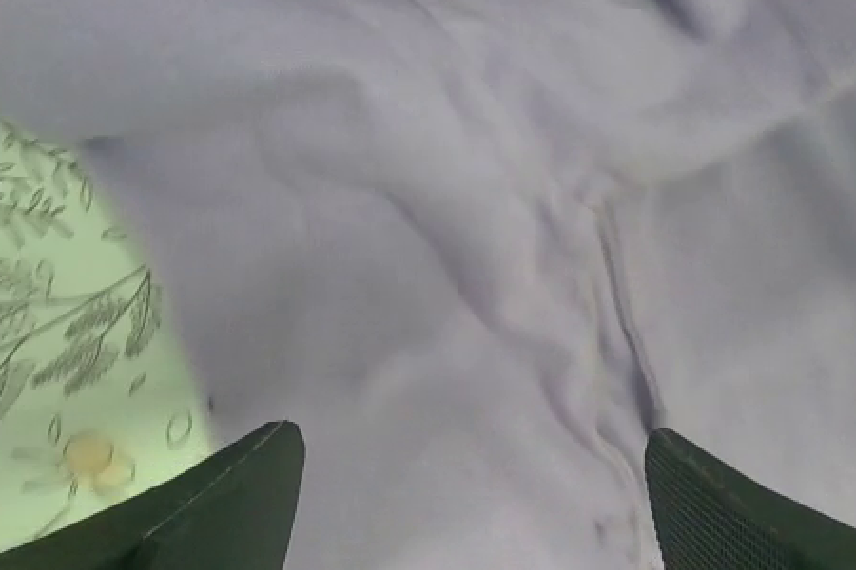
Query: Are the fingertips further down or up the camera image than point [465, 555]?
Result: Up
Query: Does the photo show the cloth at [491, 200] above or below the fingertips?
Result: Above
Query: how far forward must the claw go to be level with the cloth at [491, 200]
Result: About 2.9 inches
